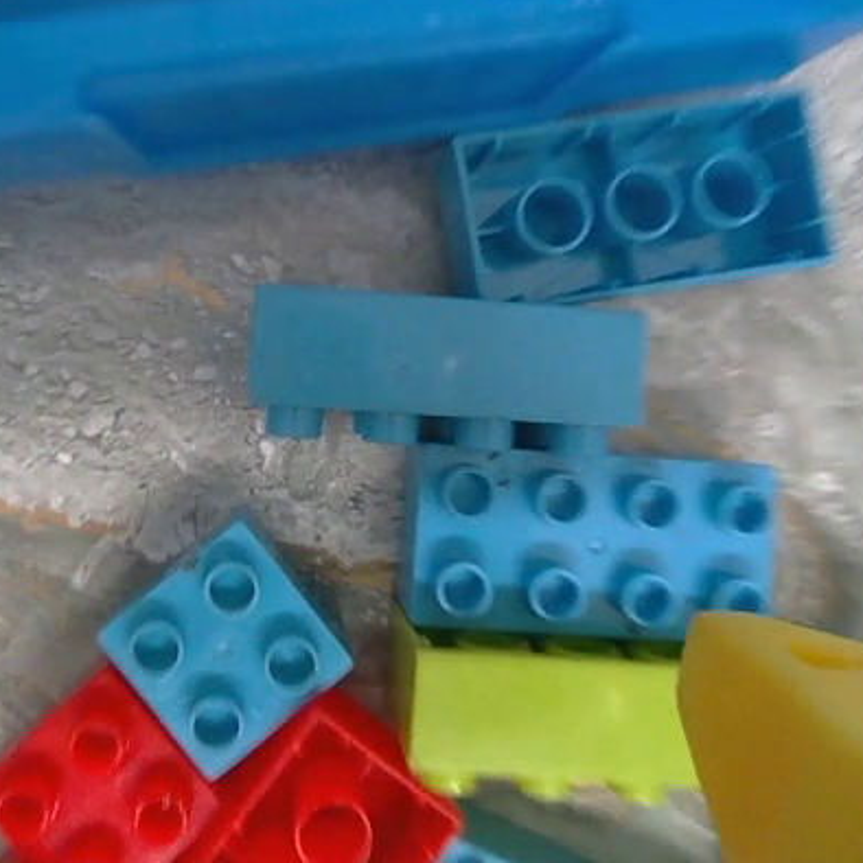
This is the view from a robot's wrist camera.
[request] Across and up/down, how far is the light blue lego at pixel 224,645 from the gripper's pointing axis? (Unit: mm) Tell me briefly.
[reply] You'd move 16 millimeters left and 38 millimeters down.
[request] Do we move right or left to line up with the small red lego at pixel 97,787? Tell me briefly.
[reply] Left, judging by the image.
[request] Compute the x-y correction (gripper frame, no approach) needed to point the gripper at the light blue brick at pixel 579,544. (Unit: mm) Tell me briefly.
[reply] The gripper should go 45 millimeters right and 25 millimeters down.
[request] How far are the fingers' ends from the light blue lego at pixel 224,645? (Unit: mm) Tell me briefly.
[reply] About 58 millimeters from the light blue lego at pixel 224,645.
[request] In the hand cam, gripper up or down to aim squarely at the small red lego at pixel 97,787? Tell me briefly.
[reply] Down, toward the small red lego at pixel 97,787.
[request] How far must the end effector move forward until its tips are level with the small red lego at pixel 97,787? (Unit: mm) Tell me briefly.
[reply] 28 millimeters forward.
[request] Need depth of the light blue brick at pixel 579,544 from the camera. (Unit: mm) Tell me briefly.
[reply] Around 149 millimeters.
